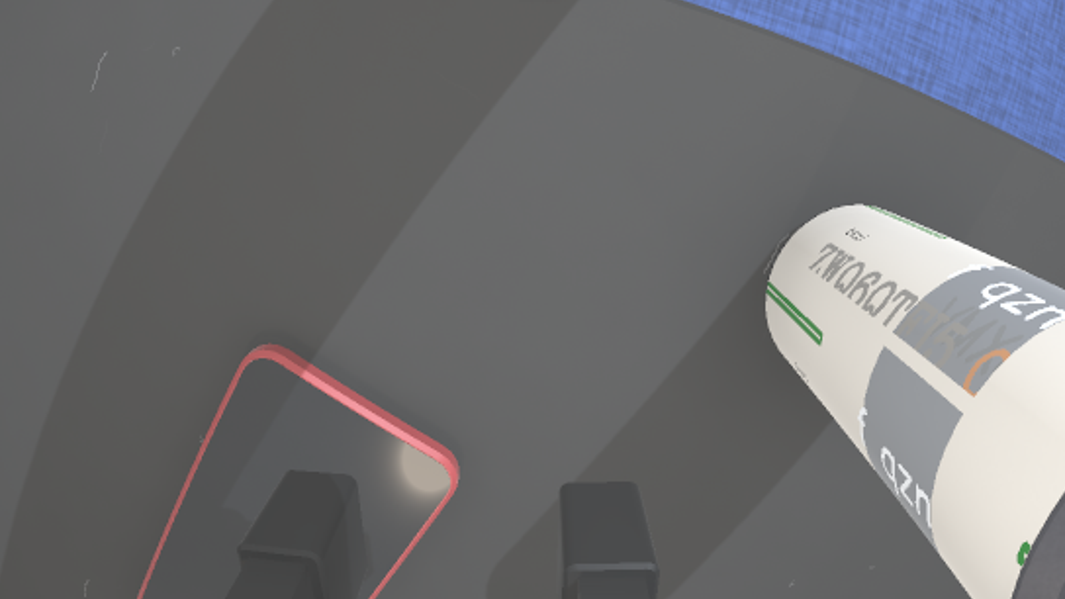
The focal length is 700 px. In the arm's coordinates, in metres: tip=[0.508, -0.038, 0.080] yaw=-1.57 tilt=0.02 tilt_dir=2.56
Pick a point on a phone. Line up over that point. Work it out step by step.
Phone: pixel (249, 459)
Spot straight below the gripper: (507, 287)
Offset right in the image ≈ -0.082 m
Offset up in the image ≈ -0.056 m
Image right, in the arm's axes = (cos(yaw), sin(yaw)) = (cos(-1.57), sin(-1.57)) = (0.001, -1.000)
Image up, in the arm's axes = (-sin(yaw), cos(yaw)) = (1.000, 0.001)
Move = offset right × image right + offset up × image up = -0.082 × (0.001, -1.000) + (-0.056) × (1.000, 0.001) = (-0.056, 0.082) m
Target = tip + move = (0.508, -0.038) + (-0.056, 0.082) = (0.452, 0.044) m
Length of the move = √((-0.056)² + 0.082²) = 0.099 m
Lined up to begin with (within 0.02 m)? 0.099 ≥ 0.02, so no
